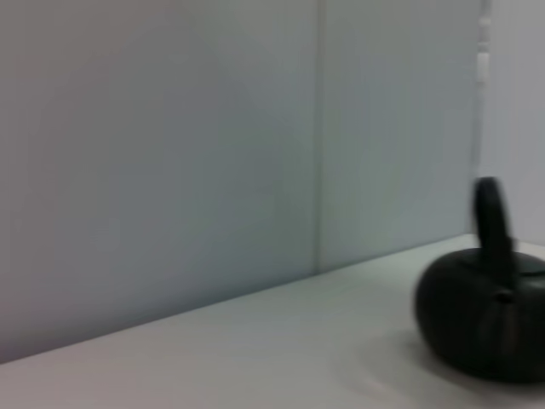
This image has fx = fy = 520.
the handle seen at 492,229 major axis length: 8 centimeters
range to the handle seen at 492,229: 39 centimeters
